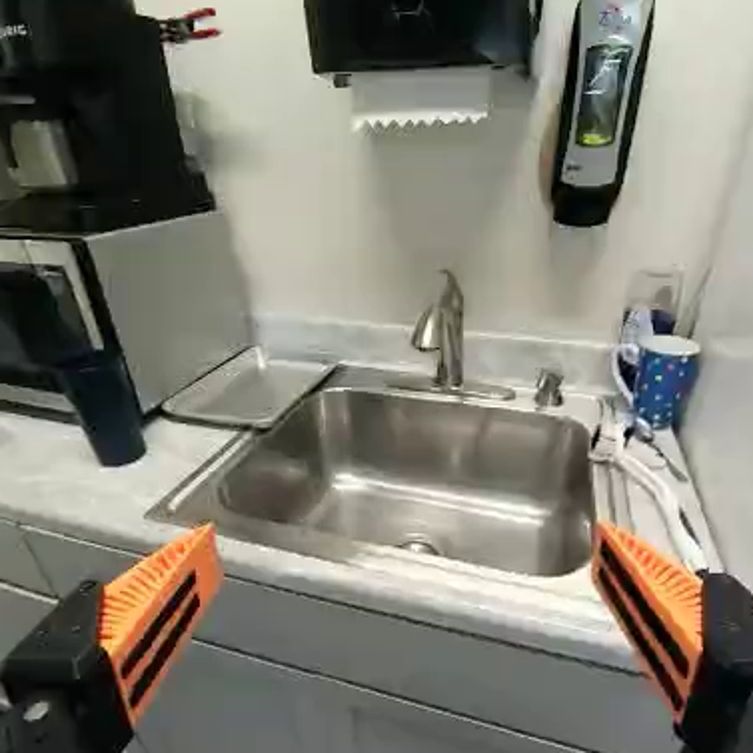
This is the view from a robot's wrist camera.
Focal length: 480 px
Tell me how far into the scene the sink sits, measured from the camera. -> Somewhere near 95.8 centimetres.
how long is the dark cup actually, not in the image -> About 17.3 centimetres.
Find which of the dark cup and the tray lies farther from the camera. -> The more distant is the tray.
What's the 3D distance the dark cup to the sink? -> Roughly 54.9 centimetres.
